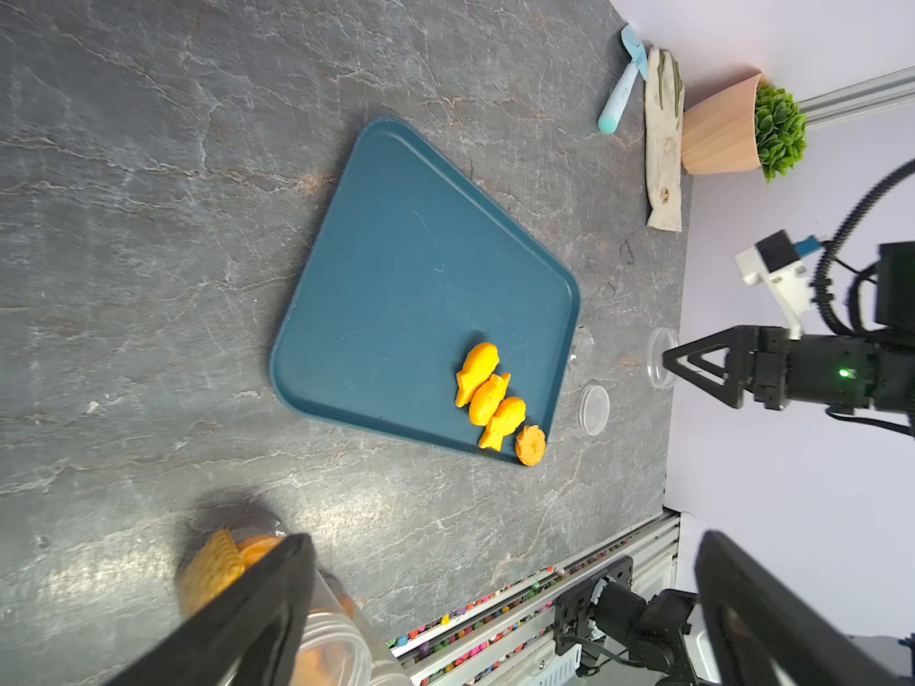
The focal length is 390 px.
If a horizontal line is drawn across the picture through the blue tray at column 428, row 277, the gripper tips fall below it.
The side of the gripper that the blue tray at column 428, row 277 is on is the left.
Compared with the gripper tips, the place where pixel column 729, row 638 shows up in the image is lower.
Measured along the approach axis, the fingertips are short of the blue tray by 0.257 m.
